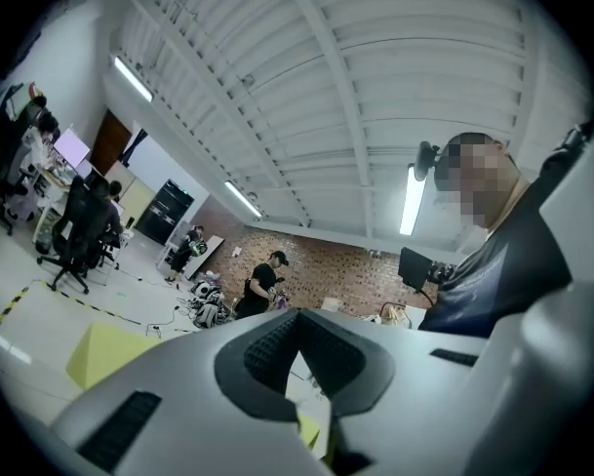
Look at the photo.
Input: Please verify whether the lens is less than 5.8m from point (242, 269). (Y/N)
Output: Y.
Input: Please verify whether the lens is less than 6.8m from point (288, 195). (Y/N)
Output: Y.
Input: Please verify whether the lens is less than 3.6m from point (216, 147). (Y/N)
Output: Y.
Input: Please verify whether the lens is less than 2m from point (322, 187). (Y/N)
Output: N.
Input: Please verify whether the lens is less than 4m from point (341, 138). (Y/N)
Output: Y.
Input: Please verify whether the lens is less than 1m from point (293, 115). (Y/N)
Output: N.
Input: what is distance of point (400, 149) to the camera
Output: 1.33m.
